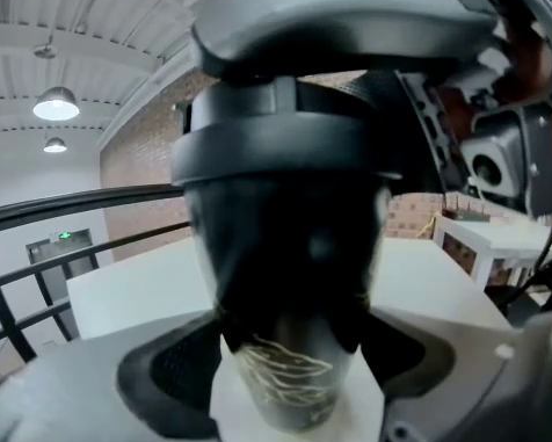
- Can you tell how far the spot at x=443, y=223 is from the camera?
1: 48.4 cm
2: 30.2 cm
3: 77.6 cm
- 3: 77.6 cm
- Tell which is farther away: the spot at x=407, y=196 or the spot at x=152, y=290.
1: the spot at x=407, y=196
2: the spot at x=152, y=290
- 1: the spot at x=407, y=196
- Looking at this photo, is the spot at x=434, y=212 or the spot at x=135, y=212 farther from where the picture was taken?
1: the spot at x=135, y=212
2: the spot at x=434, y=212
- 1: the spot at x=135, y=212
- distance from the spot at x=434, y=212 to the spot at x=152, y=290?
1: 134.3 cm
2: 258.7 cm
- 1: 134.3 cm
